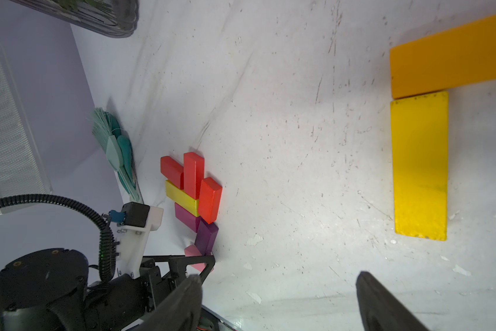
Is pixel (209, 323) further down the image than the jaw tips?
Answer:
Yes.
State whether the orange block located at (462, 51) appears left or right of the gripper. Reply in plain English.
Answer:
Relative to the gripper, the orange block located at (462, 51) is on the right.
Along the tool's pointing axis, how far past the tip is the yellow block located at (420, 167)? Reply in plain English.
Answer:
The axial distance from the jaws to the yellow block located at (420, 167) is 6 centimetres.
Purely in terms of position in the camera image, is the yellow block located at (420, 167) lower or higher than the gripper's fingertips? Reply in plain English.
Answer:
The yellow block located at (420, 167) is higher in the camera image.
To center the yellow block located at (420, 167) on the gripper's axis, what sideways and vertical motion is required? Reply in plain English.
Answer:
To line the gripper up with the yellow block located at (420, 167) in its own frame, it should move 9 centimetres right and 3 centimetres up.
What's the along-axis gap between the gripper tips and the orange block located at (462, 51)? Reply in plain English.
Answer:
In the gripper's forward direction, the gap from the tips to the orange block located at (462, 51) measures 6 centimetres.
